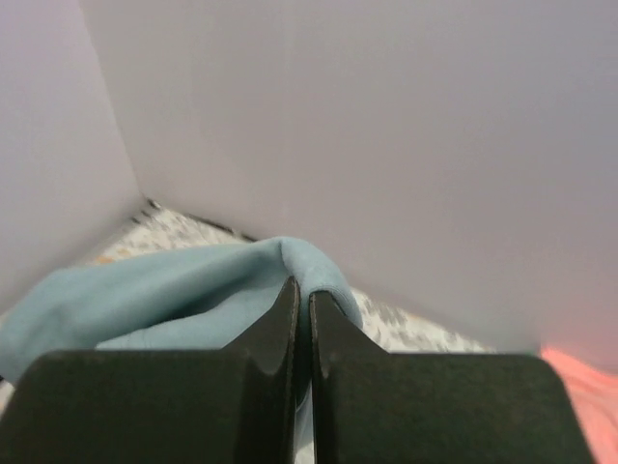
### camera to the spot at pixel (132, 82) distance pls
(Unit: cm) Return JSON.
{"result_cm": 69.6}

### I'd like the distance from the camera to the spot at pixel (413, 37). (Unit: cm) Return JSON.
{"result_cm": 44.3}

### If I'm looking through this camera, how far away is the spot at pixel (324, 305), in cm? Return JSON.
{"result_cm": 11.0}

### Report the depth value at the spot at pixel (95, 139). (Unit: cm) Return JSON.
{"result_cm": 76.3}

